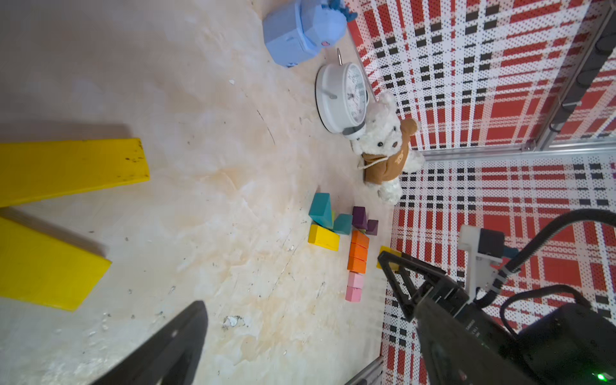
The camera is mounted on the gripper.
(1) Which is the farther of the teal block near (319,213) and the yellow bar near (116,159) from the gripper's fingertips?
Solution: The teal block.
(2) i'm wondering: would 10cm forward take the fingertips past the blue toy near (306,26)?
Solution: No.
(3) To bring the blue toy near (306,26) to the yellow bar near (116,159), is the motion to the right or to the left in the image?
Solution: Left.
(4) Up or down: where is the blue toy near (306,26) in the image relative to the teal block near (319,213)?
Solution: Up.
